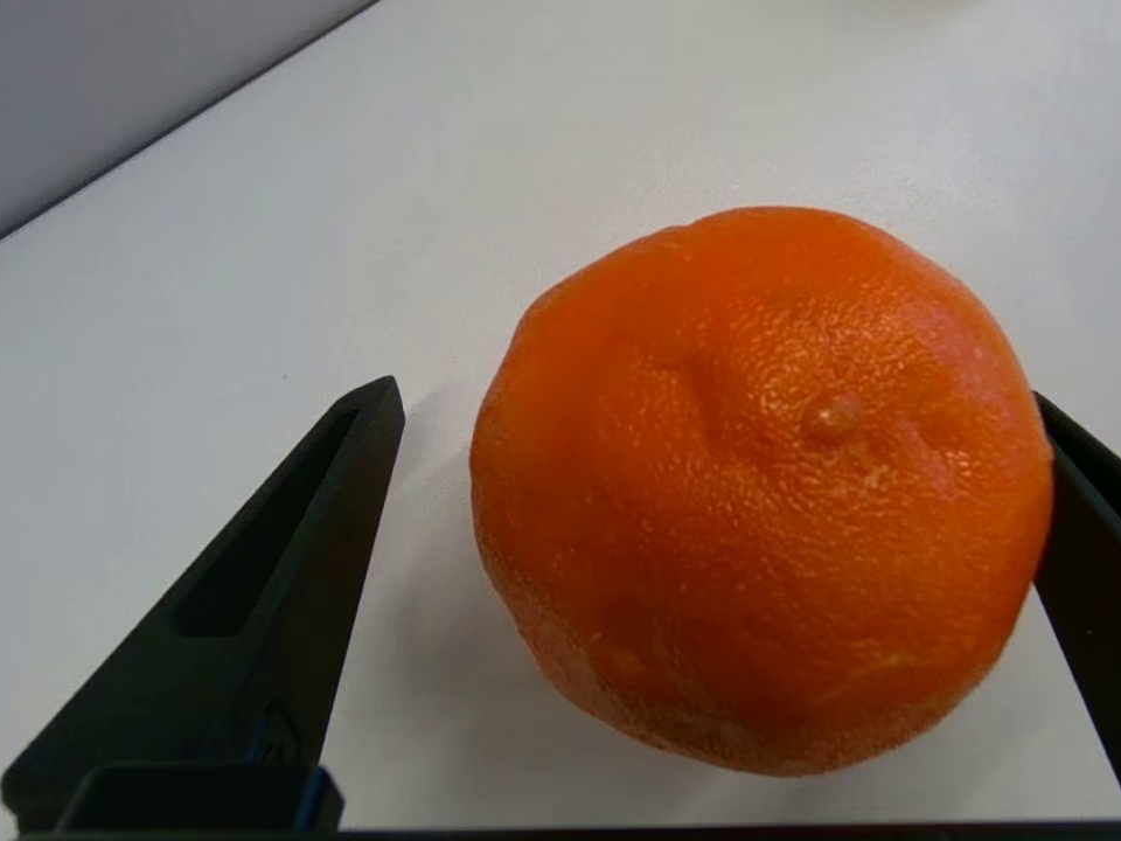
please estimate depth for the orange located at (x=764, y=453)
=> ~3 in
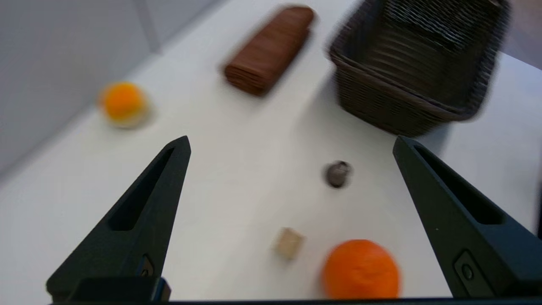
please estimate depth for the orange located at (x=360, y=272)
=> ~10 in
